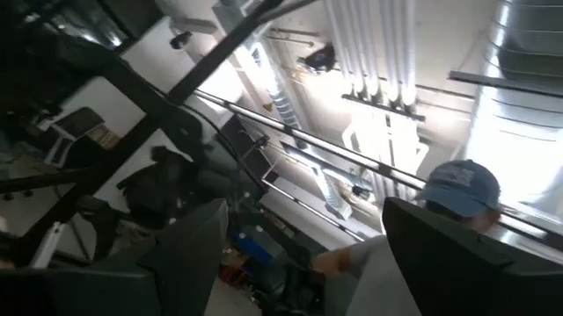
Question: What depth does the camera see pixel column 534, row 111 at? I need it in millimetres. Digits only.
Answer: 1831

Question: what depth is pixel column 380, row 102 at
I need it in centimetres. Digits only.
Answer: 290.3

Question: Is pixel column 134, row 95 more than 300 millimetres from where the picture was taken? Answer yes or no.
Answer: Yes

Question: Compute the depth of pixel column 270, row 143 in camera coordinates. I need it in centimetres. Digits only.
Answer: 587.6

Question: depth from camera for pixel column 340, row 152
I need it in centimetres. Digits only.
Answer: 371.9

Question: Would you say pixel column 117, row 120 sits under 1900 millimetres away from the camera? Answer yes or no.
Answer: No

